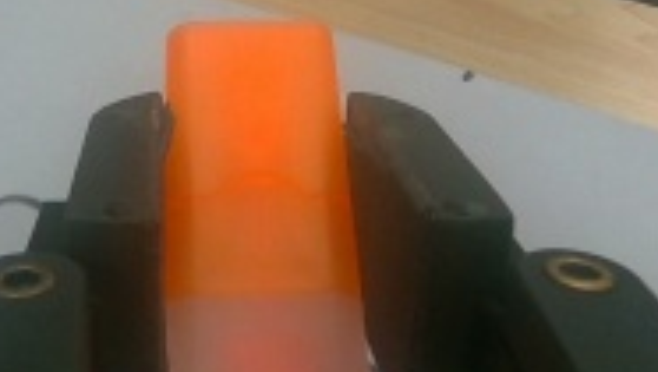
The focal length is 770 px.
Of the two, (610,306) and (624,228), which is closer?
(610,306)

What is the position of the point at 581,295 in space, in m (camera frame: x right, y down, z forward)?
(0.022, 0.010, 0.073)

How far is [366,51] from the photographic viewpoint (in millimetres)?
323

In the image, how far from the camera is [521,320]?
0.07 m

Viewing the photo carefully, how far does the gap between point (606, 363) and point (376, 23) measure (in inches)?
12.31

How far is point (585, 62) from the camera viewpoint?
1.164 ft

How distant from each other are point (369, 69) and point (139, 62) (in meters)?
0.10

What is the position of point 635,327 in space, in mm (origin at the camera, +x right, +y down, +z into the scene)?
(25, 12, 69)

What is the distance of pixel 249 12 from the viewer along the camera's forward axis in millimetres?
337

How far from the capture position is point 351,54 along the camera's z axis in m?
0.32

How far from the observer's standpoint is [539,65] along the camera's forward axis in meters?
0.35

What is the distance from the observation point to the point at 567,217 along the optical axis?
276 mm

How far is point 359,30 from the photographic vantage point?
36.1cm

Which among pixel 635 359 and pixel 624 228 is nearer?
pixel 635 359

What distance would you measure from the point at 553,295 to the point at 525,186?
217mm

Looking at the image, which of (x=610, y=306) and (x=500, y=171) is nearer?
(x=610, y=306)

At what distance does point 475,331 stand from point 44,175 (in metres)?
0.23

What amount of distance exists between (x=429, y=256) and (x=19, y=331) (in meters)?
0.04

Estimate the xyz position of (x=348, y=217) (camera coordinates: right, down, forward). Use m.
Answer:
(0.002, 0.004, 0.088)

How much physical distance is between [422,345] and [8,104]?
26.1 centimetres

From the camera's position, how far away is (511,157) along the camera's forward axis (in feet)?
0.96
